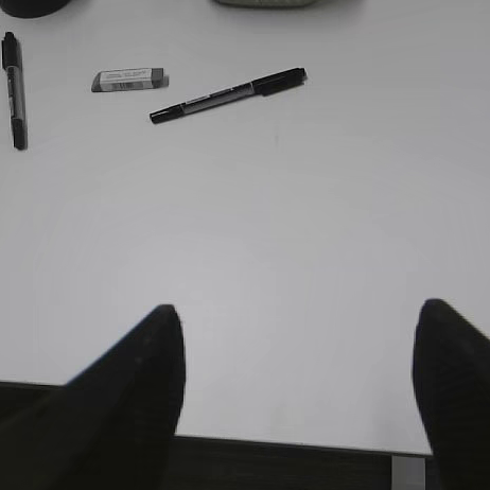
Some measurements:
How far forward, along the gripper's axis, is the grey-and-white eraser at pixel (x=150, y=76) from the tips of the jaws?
14.6in forward.
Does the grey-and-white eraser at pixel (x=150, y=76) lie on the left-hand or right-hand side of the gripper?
Left, no doubt.
